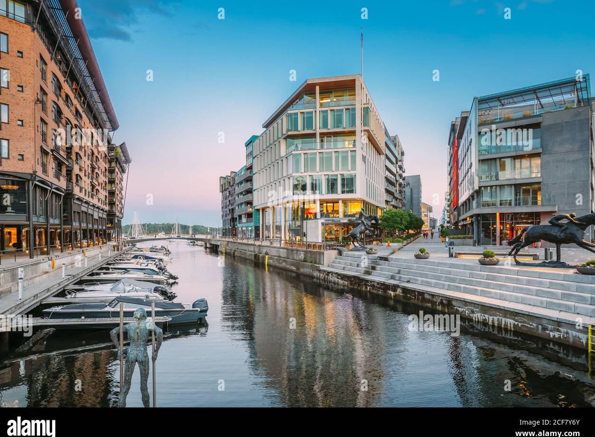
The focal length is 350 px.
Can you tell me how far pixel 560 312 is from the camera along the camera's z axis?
14.5 metres

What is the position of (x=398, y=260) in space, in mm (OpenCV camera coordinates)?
(8280, 3443, 28877)

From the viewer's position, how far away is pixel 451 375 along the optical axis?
1156 centimetres

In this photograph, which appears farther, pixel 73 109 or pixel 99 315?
pixel 73 109

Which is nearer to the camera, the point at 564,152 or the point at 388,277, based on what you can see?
the point at 388,277

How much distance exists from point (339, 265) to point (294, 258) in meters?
10.5

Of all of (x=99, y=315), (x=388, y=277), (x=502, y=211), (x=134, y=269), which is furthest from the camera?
(x=502, y=211)

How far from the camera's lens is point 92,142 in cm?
7050

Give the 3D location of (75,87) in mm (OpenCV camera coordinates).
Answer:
(-36496, -21527, 57555)

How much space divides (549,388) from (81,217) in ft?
205

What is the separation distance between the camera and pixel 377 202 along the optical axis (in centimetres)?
7392

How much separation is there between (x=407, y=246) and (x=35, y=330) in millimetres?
45049

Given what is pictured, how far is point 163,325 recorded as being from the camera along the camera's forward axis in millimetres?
17990

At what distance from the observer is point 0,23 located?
3106 centimetres

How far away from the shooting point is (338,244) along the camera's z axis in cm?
4156

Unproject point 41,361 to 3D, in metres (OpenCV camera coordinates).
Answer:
(-9.65, 5.42, 13.11)

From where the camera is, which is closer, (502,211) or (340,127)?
(502,211)

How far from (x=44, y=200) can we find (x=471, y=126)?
195 ft

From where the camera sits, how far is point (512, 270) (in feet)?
61.8

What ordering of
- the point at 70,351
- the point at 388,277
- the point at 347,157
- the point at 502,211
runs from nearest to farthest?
1. the point at 70,351
2. the point at 388,277
3. the point at 502,211
4. the point at 347,157

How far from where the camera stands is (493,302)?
16772mm

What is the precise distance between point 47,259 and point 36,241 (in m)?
20.4

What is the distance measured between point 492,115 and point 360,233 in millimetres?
29997
